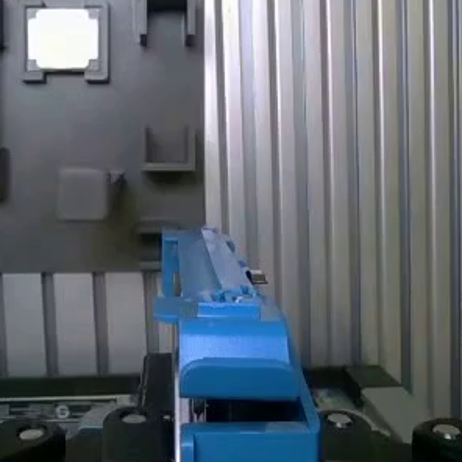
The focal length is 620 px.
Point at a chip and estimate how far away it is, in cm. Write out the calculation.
Position in the image: (63, 39)
Opposite edges: (27, 39), (97, 39)
Size in pixels = 97 − 27 = 70 px
Physical size ≈ 5.0 cm
Depth = focal length × physical size ÷ size in pixels = 620 × 5.0 ÷ 70 = 44.3 cm
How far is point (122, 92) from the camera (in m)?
0.46
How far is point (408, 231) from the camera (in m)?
0.47
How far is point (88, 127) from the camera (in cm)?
46.0
